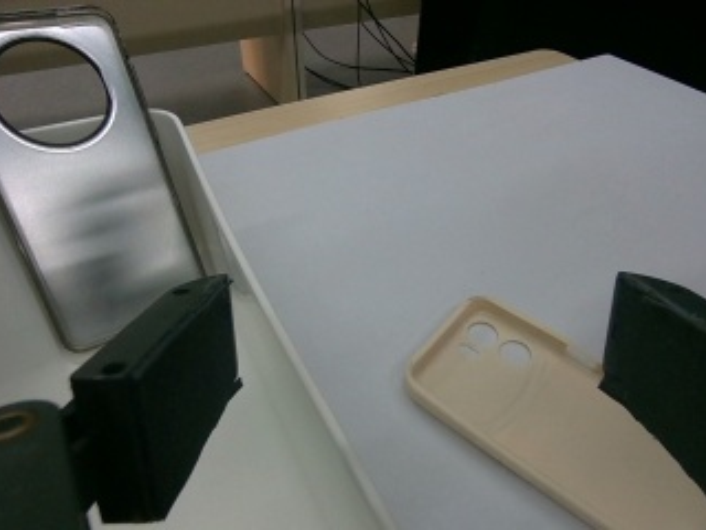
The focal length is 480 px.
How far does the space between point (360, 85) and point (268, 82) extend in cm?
38.8

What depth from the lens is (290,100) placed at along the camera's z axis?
6.086 feet

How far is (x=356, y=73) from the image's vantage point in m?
2.149

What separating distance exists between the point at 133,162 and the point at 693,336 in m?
0.267

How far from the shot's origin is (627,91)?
1.710 feet

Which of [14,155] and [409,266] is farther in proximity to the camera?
[409,266]

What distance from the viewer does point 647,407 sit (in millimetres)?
82

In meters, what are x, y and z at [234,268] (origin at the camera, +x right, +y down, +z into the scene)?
(-0.050, 0.001, 0.207)

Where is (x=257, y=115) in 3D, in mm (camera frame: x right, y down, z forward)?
(-103, -161, 524)

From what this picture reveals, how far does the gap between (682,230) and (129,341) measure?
395 mm

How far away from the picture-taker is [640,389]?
83 millimetres

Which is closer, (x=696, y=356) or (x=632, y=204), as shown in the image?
(x=696, y=356)

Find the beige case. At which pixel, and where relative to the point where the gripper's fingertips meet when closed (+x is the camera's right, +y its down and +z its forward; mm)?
(535, 407), offset (77, 66, 128)

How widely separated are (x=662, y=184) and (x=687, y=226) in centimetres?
5.6

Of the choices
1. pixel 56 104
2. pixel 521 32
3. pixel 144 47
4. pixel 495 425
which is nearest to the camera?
pixel 495 425

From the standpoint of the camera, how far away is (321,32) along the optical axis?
2.409 m

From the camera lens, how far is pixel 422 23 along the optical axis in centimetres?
150.9

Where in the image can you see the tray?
(281,356)

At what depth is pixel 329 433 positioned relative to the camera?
13.5cm
